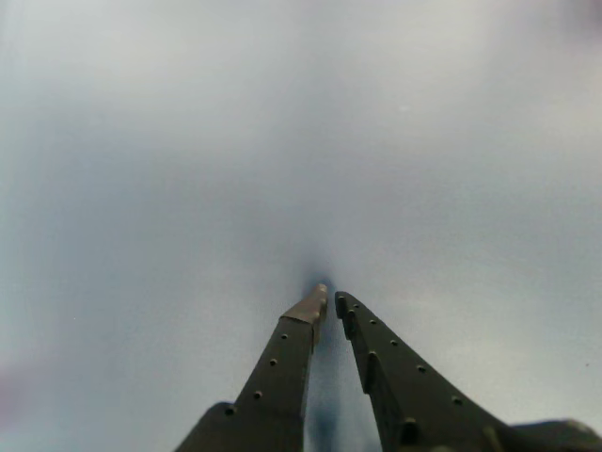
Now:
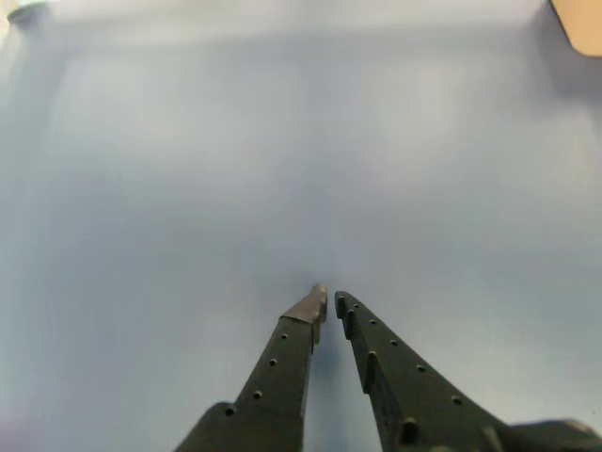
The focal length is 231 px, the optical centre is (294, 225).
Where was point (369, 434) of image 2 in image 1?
out of view
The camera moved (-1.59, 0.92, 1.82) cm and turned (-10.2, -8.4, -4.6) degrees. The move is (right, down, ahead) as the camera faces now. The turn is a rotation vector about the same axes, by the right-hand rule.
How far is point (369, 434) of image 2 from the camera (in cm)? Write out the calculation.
Match in image 1: out of view, so can't triangulate
Depth ~ 12.4 cm
